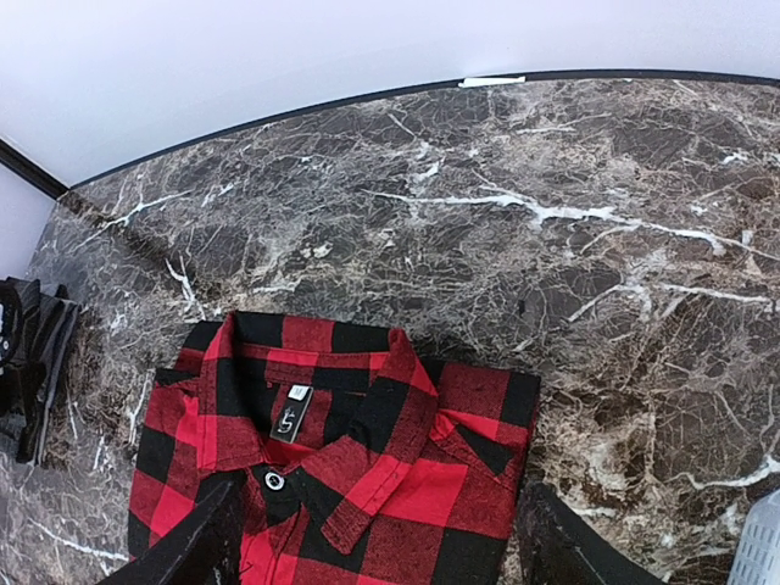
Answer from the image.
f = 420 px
Question: Please provide the x, y, z coordinates, in inches, of the white tag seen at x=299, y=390 in a frame centered at the closed fingertips of the gripper and aligned with the camera (x right, y forward, z up).
Answer: [-2.0, 6.2, -0.3]

